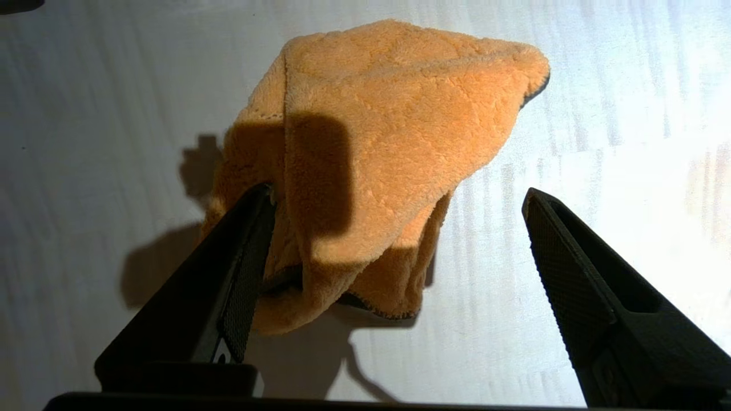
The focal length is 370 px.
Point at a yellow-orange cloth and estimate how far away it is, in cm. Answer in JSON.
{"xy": [393, 148], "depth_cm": 14.1}
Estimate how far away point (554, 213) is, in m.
0.11
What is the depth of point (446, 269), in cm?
22.9
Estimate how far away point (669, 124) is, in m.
0.23
